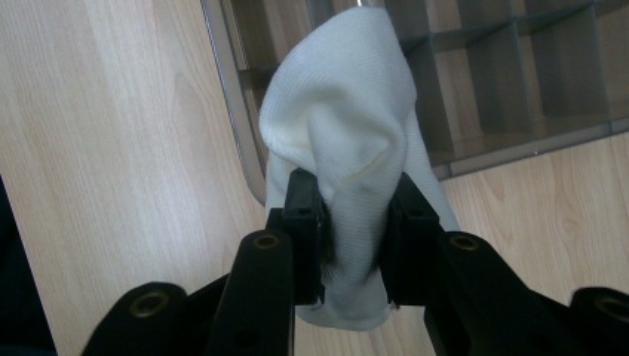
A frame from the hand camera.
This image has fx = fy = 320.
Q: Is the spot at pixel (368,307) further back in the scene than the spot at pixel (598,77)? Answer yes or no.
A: No
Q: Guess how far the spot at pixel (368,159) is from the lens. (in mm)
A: In camera coordinates, the spot at pixel (368,159) has a depth of 84 mm.
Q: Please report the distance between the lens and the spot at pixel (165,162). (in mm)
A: The distance between the camera and the spot at pixel (165,162) comes out to 223 mm.
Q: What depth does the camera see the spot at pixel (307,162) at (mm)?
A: The camera sees the spot at pixel (307,162) at a depth of 97 mm.
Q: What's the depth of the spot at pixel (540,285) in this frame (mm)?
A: The estimated depth of the spot at pixel (540,285) from the camera is 275 mm.
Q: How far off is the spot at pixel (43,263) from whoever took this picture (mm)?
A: From where the picture was taken, the spot at pixel (43,263) is about 215 mm away.
